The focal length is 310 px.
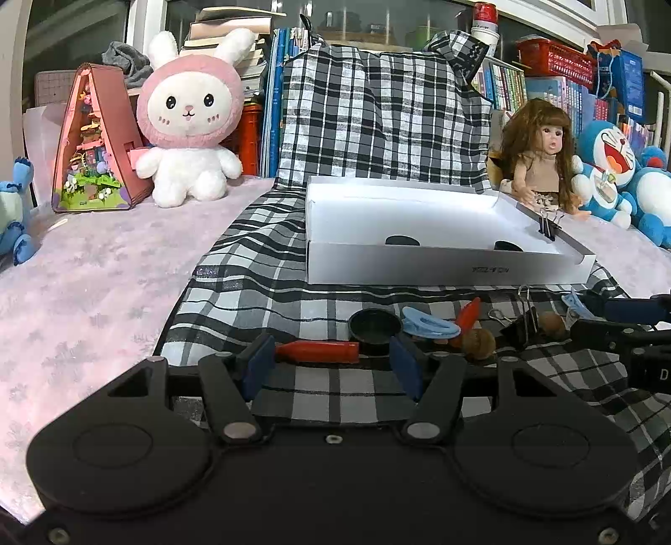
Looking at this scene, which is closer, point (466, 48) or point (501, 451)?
point (501, 451)

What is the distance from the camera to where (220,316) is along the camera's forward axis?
0.195m

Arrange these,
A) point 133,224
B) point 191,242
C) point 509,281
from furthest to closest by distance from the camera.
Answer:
point 133,224 > point 191,242 > point 509,281

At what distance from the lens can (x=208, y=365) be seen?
0.088m

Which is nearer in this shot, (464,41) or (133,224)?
(133,224)

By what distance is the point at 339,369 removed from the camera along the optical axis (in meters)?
0.164

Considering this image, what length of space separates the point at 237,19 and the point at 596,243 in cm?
76.7

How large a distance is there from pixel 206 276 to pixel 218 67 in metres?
0.334

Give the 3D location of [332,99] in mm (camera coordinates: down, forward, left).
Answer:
(-282, 484, 3)

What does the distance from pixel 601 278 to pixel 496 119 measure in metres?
0.470

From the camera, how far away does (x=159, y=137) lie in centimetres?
38.2

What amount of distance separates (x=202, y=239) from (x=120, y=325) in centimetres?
15.1

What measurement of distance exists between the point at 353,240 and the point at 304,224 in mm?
67

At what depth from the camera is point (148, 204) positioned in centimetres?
41.8

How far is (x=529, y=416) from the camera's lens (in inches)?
2.20

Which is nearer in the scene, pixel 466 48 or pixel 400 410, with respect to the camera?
pixel 400 410

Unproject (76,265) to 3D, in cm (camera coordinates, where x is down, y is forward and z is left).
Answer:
(0.1, 24.7, 27.2)

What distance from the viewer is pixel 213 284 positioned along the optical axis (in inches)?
8.91

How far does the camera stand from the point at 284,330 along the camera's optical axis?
0.631ft

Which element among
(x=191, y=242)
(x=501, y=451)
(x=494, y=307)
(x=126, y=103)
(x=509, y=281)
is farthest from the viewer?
(x=126, y=103)

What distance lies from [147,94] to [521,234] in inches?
22.03

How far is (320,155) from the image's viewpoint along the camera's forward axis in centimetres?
50.0

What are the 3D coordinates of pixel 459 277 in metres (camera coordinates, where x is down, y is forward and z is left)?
(0.011, 0.241, -0.103)
